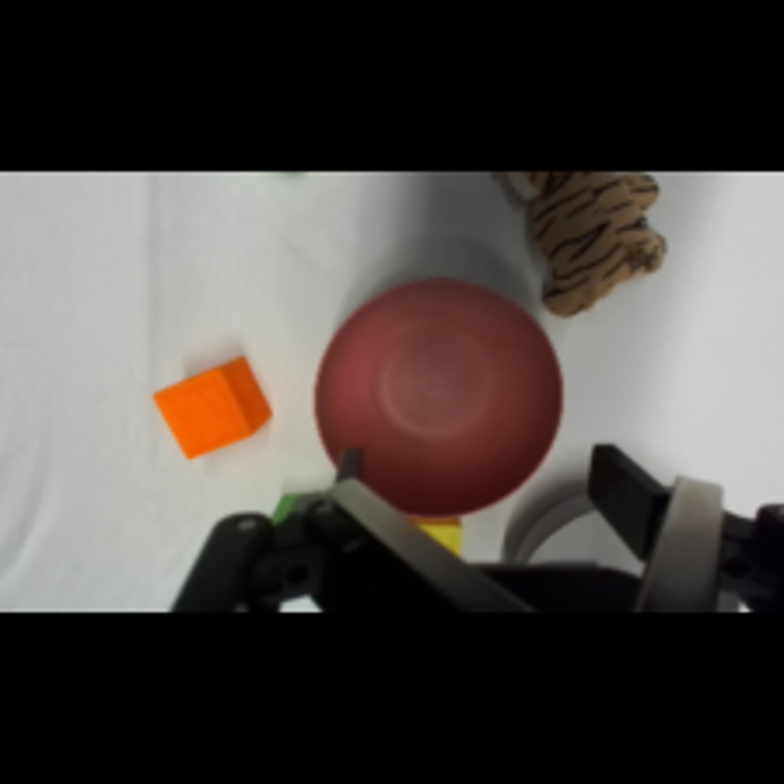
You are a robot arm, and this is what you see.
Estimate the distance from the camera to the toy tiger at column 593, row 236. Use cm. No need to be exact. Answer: 26 centimetres
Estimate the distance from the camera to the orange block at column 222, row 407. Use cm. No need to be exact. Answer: 31 centimetres
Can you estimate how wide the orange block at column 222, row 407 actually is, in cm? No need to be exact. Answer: 7 centimetres
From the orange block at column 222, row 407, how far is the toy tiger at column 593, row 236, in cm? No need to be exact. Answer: 28 centimetres
